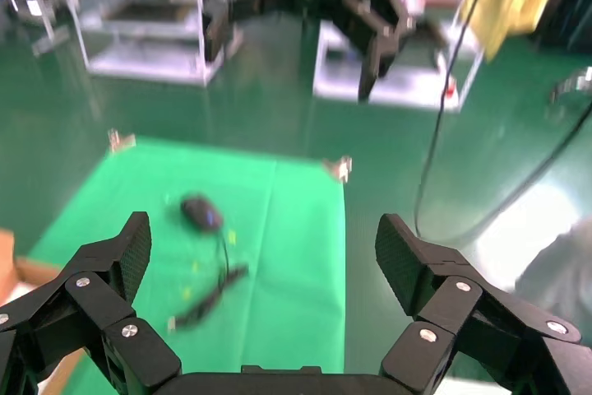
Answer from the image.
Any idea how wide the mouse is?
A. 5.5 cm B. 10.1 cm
A.
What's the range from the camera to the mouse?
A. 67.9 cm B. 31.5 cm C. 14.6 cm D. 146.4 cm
A.
